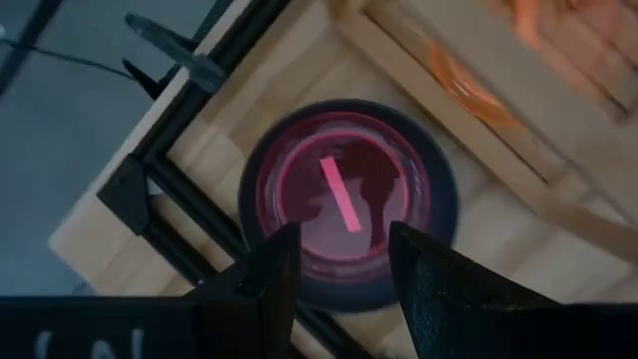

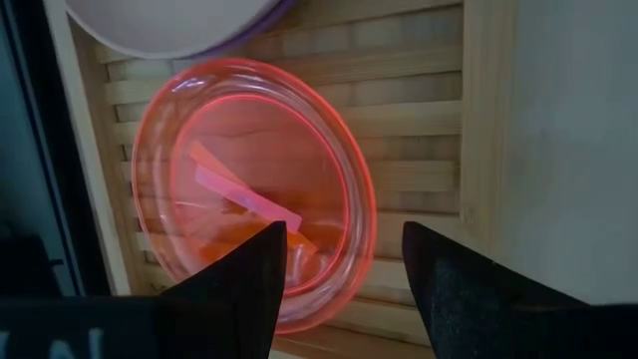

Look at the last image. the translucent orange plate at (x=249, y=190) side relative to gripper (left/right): Left
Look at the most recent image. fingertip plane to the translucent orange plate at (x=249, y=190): 75mm
